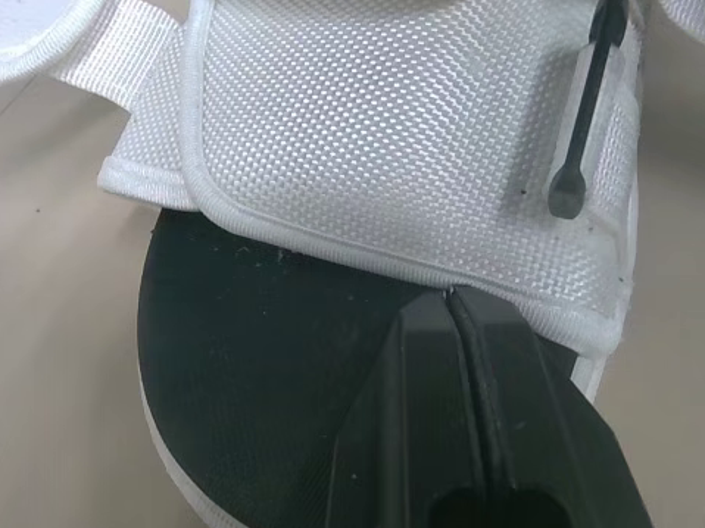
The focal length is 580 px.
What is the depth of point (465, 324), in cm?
7.7
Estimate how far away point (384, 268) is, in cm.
10.3
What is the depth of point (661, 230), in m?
0.125
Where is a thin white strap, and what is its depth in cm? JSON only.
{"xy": [111, 61], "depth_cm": 12.5}
